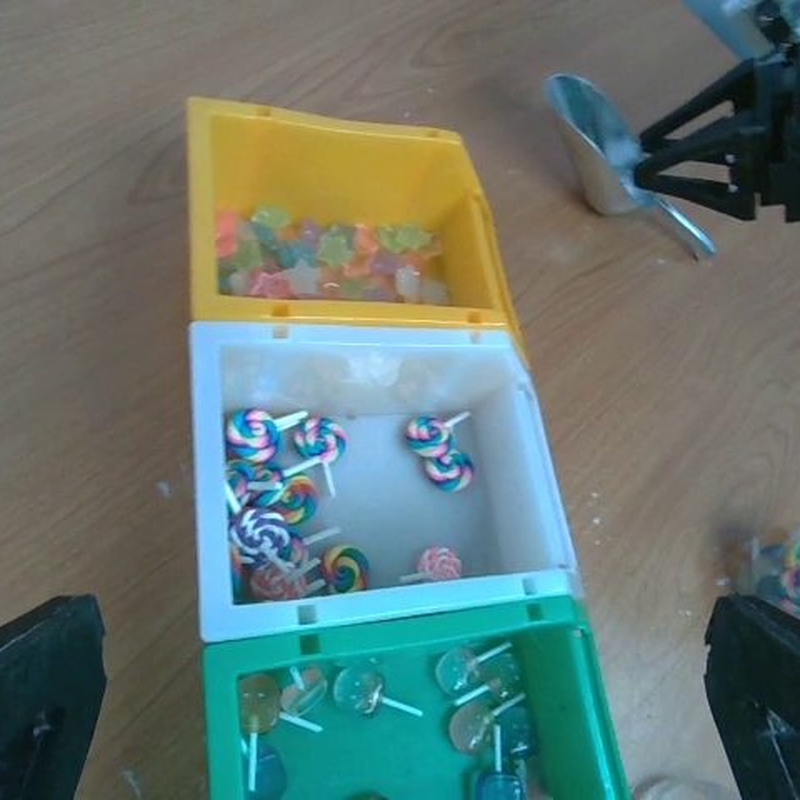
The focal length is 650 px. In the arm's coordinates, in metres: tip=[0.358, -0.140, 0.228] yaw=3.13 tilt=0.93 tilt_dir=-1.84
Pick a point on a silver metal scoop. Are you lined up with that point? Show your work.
Silver metal scoop: at (600, 142)
Going straight down, the gripper lands at: (254, 688)
Offset right in the image ≈ 0.201 m
Offset up in the image ≈ 0.350 m
Image right, in the arm's axes = (cos(yaw), sin(yaw)) = (cos(3.13), sin(3.13)) = (-1.000, 0.012)
Image up, in the arm's axes = (-sin(yaw), cos(yaw)) = (-0.012, -1.000)
Move = offset right × image right + offset up × image up = 0.201 × (-1.000, 0.012) + 0.350 × (-0.012, -1.000) = (-0.205, -0.348) m
New position = tip + move = (0.358, -0.140) + (-0.205, -0.348) = (0.153, -0.488) m
Length of the move = √((-0.205)² + (-0.348)²) = 0.404 m
Lined up (within 0.02 m)? 0.404 ≥ 0.02, so no
